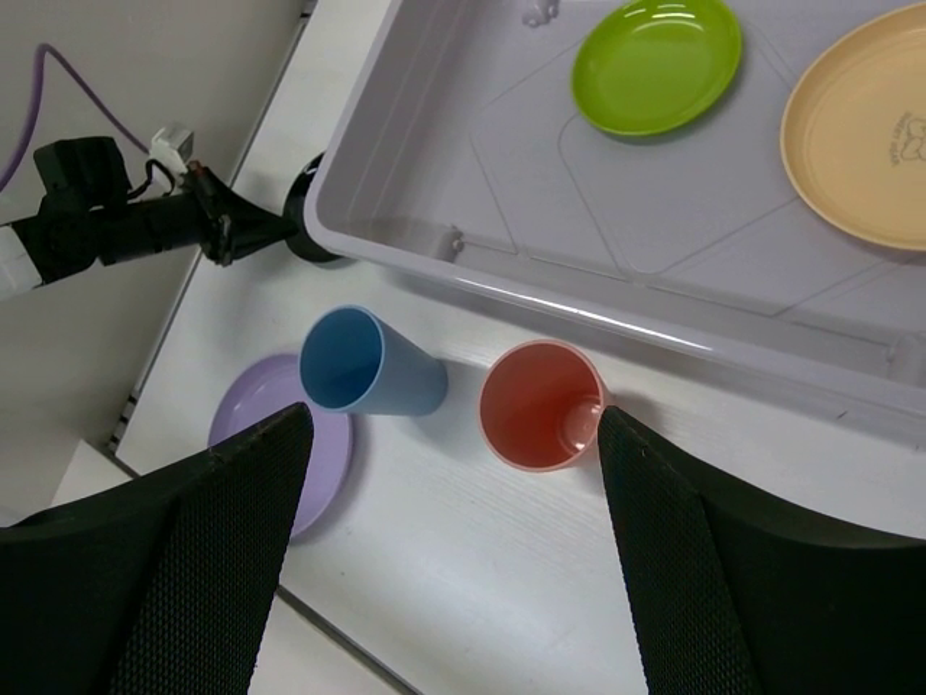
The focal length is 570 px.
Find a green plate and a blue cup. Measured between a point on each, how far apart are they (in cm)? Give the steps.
Green plate: pixel (651, 68), depth ≈ 52.7 cm
Blue cup: pixel (358, 368), depth ≈ 52.5 cm
Difference in the image plane ≈ 39.1 cm
Depth difference = 52.7 − 52.5 = 0.2 cm
Total distance = √(difference in the image plane² + depth difference²) = √(39.1² + 0.2²) = 39.1 cm
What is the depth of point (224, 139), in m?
0.805
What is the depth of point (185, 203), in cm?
59.3
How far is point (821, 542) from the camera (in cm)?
6.0
